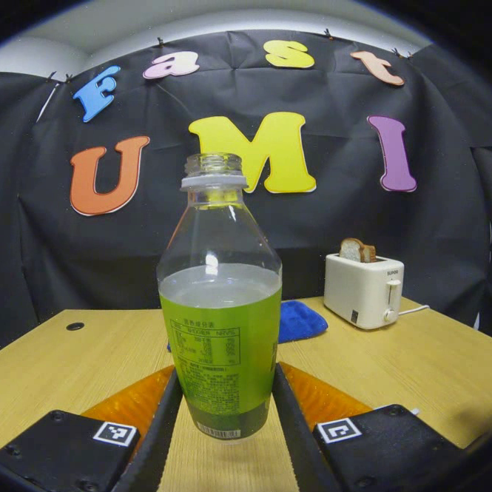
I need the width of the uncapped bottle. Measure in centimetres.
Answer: About 5.2cm.
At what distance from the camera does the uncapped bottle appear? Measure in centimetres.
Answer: About 8.8cm.
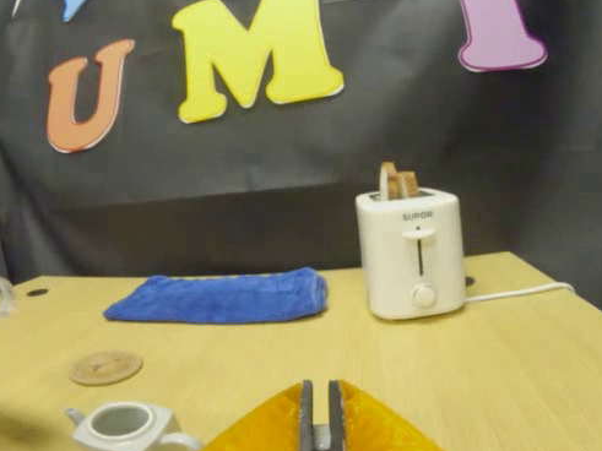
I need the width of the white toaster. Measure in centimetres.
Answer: About 12.5cm.
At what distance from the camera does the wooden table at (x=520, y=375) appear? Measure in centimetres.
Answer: About 28.9cm.
